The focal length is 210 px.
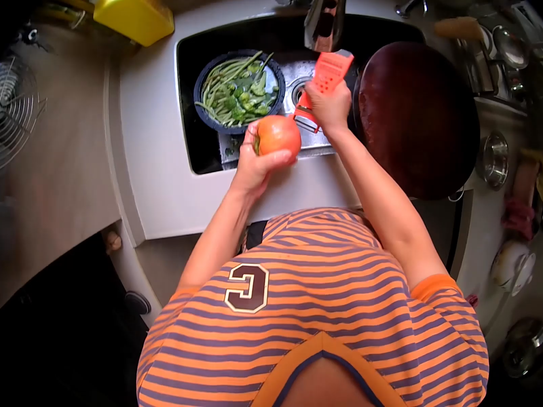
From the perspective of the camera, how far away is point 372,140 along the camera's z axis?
0.350 meters

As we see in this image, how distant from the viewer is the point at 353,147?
30.0 cm

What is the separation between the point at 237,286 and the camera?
208 mm

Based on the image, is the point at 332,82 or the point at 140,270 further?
the point at 140,270

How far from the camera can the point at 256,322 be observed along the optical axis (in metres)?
0.170

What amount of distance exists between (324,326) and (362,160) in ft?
0.778

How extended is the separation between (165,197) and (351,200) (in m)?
0.408

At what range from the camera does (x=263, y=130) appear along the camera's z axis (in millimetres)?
294

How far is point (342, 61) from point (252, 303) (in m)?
0.384

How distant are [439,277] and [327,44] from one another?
300 millimetres

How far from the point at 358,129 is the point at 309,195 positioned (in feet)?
0.559

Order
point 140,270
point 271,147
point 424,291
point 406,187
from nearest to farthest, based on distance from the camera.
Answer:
1. point 424,291
2. point 271,147
3. point 406,187
4. point 140,270

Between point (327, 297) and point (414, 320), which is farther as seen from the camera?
point (327, 297)

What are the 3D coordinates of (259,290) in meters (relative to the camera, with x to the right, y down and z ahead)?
(-0.014, 0.091, 0.206)

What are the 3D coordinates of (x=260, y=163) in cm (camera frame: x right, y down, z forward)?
(-1.6, -5.8, 29.7)

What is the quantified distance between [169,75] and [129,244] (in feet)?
1.330

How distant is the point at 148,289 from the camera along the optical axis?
1.482 ft

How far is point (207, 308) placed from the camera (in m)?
0.184

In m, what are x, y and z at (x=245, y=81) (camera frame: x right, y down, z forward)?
(-0.070, -0.312, 0.468)

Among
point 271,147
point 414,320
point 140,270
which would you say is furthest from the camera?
point 140,270

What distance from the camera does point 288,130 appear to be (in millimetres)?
293

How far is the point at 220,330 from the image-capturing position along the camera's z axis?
0.159 metres

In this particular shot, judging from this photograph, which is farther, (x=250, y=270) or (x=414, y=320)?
(x=250, y=270)
